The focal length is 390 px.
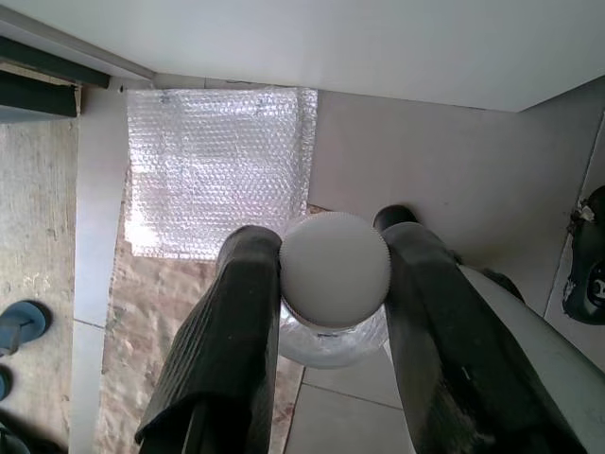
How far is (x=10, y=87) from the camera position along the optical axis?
1.830 feet

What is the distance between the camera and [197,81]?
624mm

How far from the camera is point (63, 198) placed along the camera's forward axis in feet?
2.590

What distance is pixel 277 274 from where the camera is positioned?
0.084 metres

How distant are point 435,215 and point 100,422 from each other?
2.595ft

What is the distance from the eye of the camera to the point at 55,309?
844 millimetres

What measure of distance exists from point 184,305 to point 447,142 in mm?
533

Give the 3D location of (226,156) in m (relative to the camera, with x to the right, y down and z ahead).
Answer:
(-0.132, -0.114, 0.635)

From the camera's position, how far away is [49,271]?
828 mm

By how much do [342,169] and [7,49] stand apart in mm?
474

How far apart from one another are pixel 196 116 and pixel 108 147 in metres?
0.186

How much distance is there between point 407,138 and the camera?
585 millimetres

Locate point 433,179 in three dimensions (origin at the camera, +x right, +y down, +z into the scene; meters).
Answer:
(0.195, -0.071, 0.588)

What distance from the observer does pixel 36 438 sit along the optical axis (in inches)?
35.98

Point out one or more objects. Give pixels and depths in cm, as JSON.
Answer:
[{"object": "tiled floor", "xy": [406, 151], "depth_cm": 58.9}]

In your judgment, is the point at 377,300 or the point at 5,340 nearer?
the point at 377,300

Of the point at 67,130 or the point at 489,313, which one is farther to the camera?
the point at 67,130

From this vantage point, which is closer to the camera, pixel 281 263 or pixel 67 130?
pixel 281 263
